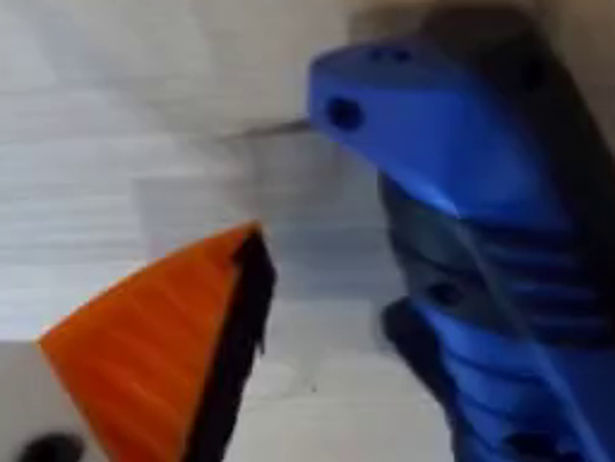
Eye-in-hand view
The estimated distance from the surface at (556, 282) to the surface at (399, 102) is 52 millimetres.
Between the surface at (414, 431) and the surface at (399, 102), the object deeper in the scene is the surface at (414, 431).
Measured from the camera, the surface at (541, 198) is 181 millimetres away.
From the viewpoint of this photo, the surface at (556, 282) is 186 millimetres away.
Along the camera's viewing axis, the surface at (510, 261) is 186 millimetres out.
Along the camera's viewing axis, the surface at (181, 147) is 212 millimetres out.
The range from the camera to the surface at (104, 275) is 231 millimetres.
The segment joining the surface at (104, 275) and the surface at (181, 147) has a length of 42 millimetres.
